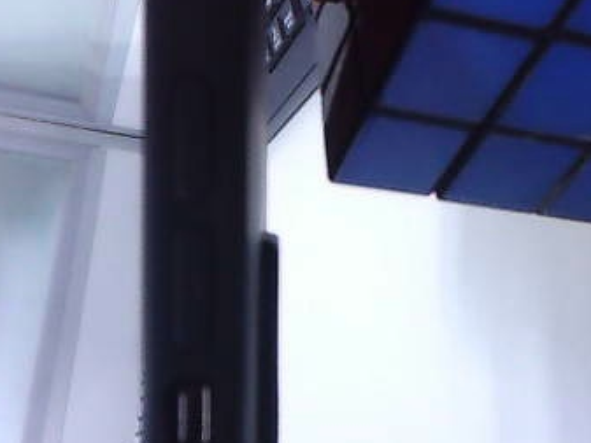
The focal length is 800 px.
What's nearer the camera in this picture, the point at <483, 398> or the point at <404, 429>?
The point at <483, 398>.

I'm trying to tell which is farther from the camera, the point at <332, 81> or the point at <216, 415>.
The point at <332, 81>.

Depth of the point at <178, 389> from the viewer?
Roughly 0.082 metres.

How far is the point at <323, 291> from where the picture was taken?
Roughly 0.328 metres.

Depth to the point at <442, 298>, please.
Roughly 0.223 metres.

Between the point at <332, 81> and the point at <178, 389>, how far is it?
Roughly 0.078 metres.

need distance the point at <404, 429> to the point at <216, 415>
Roughly 0.166 metres.

